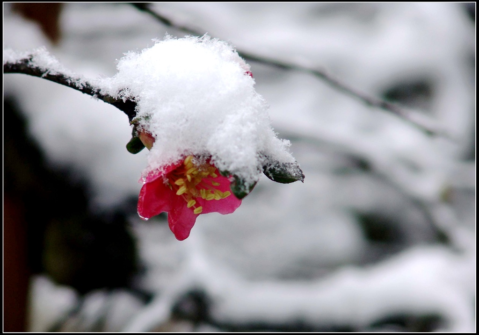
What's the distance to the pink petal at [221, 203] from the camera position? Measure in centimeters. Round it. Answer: The estimated depth of the pink petal at [221, 203] from the camera is 16 centimetres.
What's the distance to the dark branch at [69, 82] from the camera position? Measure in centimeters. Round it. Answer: The estimated depth of the dark branch at [69, 82] from the camera is 13 centimetres.
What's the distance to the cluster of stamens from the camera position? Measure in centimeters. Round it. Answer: The estimated depth of the cluster of stamens from the camera is 15 centimetres.
